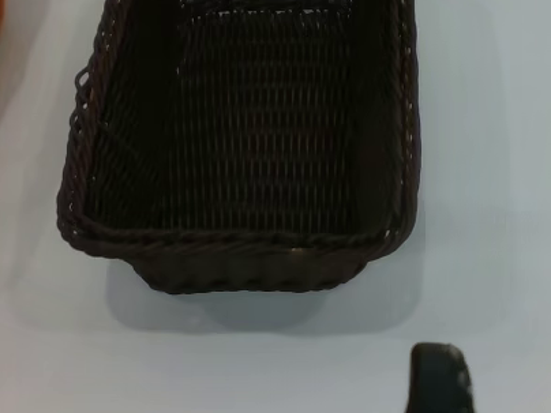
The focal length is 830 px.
Q1. Is point (370, 93) in front of point (232, 263), as seen from the camera? Answer in JSON.
A1. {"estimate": false}

Q2. Measure how far point (370, 93) and point (370, 210) are from each other. In millimetres, please. A rough figure will do. Answer in JSON.
A2. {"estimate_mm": 90}

Q3. I want to know how far point (493, 158) is from the camera. In millimetres, please. A rough figure will do. Answer in JSON.
A3. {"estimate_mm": 555}

Q4. How far from the camera would you say point (47, 196) is in millimetres? A rough figure will do. Answer in JSON.
A4. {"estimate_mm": 569}

Q5. Point (370, 210) or point (3, 121), farther from camera? Answer in JSON.
A5. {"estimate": "point (3, 121)"}

Q6. How far from the camera would you say point (473, 123) is in millimetres? A rough figure will do. Answer in JSON.
A6. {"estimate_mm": 572}

Q7. Please give distance of point (493, 158) from point (473, 123). In millimetres, please. A rough figure will do. Answer in JSON.
A7. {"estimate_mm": 32}

